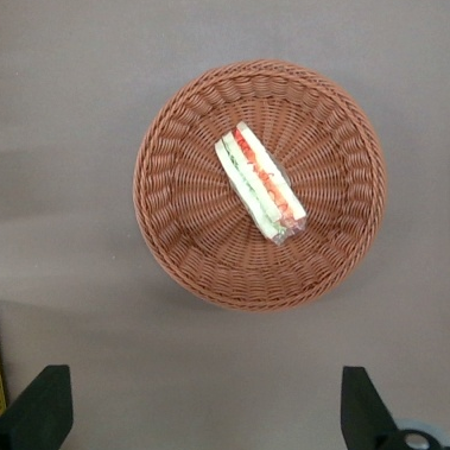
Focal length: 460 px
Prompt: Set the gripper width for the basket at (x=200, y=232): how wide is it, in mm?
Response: around 291 mm

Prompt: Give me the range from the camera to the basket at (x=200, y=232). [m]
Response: around 0.590 m

